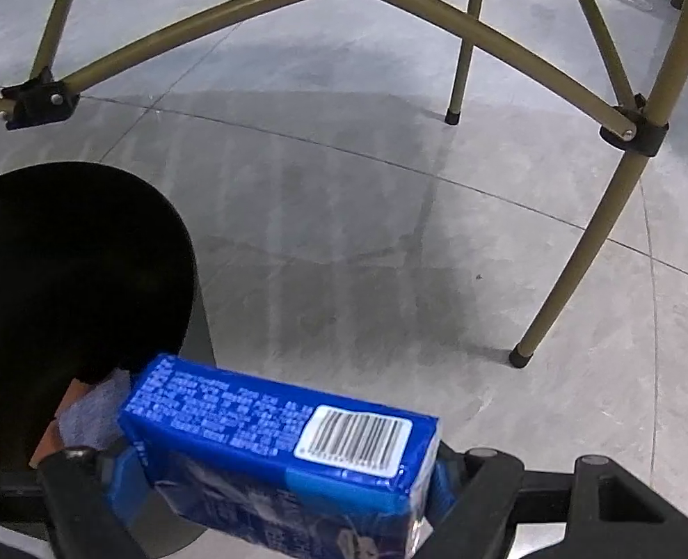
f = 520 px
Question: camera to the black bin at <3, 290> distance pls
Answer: 32.8 cm.

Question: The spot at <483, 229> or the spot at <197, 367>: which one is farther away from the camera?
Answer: The spot at <483, 229>.

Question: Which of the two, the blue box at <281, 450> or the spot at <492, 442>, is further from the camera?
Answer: The spot at <492, 442>.

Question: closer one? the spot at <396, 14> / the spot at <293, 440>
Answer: The spot at <293, 440>.

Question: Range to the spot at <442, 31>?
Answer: 101.2 cm.

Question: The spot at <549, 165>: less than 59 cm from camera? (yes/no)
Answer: No.

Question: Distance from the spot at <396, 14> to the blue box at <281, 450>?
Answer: 114.2 cm.

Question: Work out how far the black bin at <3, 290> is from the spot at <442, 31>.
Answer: 99.1 cm.

